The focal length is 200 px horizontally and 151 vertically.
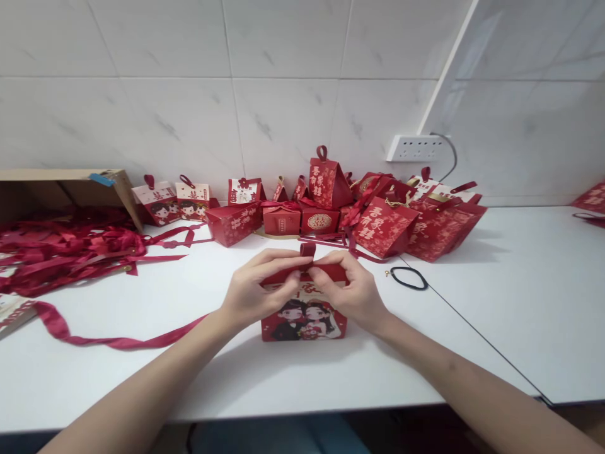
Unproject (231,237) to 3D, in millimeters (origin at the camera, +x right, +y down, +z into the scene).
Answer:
(-169, 33, 454)

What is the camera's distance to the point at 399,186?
46.5cm

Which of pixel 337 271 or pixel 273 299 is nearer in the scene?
pixel 273 299

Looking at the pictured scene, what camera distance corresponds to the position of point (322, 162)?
471mm

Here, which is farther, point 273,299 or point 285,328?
point 285,328

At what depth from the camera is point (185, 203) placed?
0.55 metres

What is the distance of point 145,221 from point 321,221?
503 mm

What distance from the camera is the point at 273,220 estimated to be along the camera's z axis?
48.2 centimetres

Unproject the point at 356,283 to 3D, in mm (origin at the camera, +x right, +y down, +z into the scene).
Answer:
(56, 79, 216)

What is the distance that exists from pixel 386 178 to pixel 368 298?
36.0 centimetres

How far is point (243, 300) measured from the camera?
0.19 metres

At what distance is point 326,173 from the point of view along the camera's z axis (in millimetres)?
473

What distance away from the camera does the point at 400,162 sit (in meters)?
0.63

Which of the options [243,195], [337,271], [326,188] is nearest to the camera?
[337,271]

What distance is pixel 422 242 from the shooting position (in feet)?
1.49

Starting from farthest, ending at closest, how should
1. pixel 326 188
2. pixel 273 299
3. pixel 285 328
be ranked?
1. pixel 326 188
2. pixel 285 328
3. pixel 273 299

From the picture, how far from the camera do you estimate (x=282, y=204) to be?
49.7 centimetres

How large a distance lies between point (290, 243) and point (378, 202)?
0.23 metres

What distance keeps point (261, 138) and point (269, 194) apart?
0.661ft

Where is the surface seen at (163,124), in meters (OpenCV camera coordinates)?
(-0.348, -0.341, 0.464)

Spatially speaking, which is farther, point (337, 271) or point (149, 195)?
point (149, 195)

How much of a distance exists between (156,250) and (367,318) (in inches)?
18.20

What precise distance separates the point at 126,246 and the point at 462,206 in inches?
29.13
